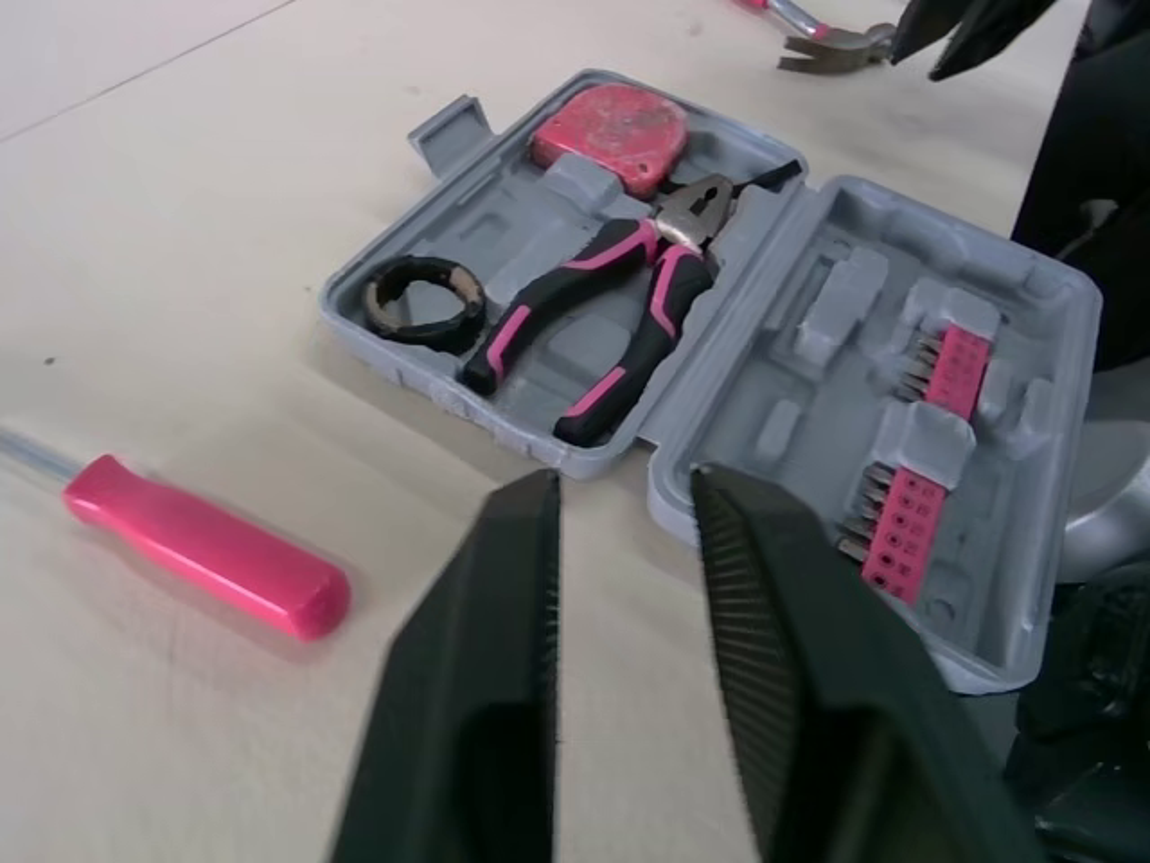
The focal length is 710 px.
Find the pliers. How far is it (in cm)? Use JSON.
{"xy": [692, 214], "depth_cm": 29.7}
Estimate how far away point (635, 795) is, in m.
0.184
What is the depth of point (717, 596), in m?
0.086
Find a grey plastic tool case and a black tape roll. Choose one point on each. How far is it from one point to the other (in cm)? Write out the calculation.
Grey plastic tool case: at (777, 385), depth: about 25.0 cm
Black tape roll: at (453, 333), depth: about 25.1 cm
Gap in the image plane: about 11.6 cm
Depth gap = 25.1 - 25.0 = 0.1 cm
Straight-line distance = sqrt(gap in the image plane^2 + depth gap^2) = sqrt(11.6^2 + 0.1^2) = 11.6 cm
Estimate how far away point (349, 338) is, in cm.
24.7
